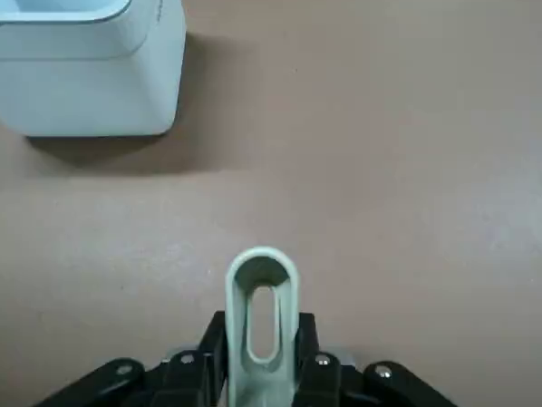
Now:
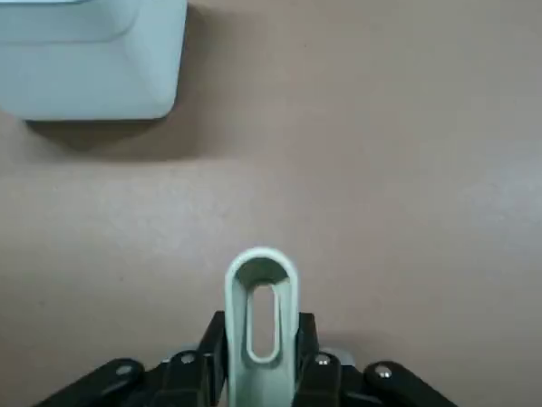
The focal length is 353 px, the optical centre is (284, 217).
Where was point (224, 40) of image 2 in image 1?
[221, 64]
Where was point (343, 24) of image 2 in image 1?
[332, 51]
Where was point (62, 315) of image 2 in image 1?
[58, 327]
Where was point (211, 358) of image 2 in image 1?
on the gripper
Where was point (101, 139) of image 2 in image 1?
[101, 154]
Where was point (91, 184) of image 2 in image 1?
[91, 197]
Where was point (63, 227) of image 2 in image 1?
[62, 239]
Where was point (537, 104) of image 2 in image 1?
[511, 123]
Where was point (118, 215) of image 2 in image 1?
[117, 226]
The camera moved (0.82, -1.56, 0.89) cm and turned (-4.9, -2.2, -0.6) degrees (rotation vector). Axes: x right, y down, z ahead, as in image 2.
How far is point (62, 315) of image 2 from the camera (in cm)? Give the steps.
In image 1: (58, 327)
Lens distortion: small
Corrected for the turn = (58, 327) rotated by (4.9, 2.2, 0.6) degrees = (80, 290)
Disparity in y = 290 - 315 = -25 px
Pixels from centre = 290 - 217 = 73 px
Depth = (focal length * move down - pixels from centre * move ahead) / disparity = (353 * (-1.56) - 73 * 0.89) / (-25) = (-550.68 - 64.97) / (-25) = -615.65 / (-25) = 24.6 cm
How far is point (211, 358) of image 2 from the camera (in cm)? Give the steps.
In image 1: it moves with the camera, so can't triangulate
Estimated depth ~ 11.5 cm
